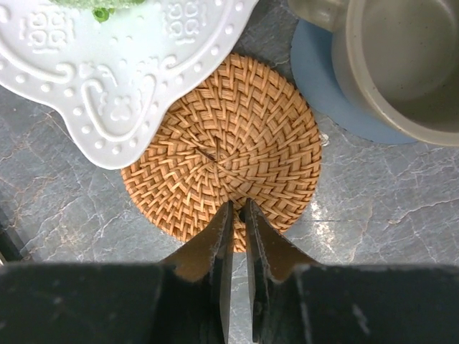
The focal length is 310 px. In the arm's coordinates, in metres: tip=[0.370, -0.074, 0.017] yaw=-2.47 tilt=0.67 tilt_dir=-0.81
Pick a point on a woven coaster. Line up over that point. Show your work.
Woven coaster: at (232, 150)
Going straight down, the gripper lands at: (240, 206)
Gap right in the image ≈ -0.004 m
Gap up in the image ≈ 0.027 m
Image right, in the arm's axes = (cos(yaw), sin(yaw)) = (cos(-2.47), sin(-2.47)) = (-0.783, -0.622)
Image up, in the arm's axes = (-sin(yaw), cos(yaw)) = (0.622, -0.783)
Move = gap right × image right + gap up × image up = -0.004 × (-0.783, -0.622) + 0.027 × (0.622, -0.783) = (0.020, -0.019) m
New position = tip + move = (0.370, -0.074) + (0.020, -0.019) = (0.390, -0.093) m
Distance to move = √(0.020² + (-0.019)²) = 0.028 m
Already lined up (within 0.02 m)? 0.028 ≥ 0.02, so no
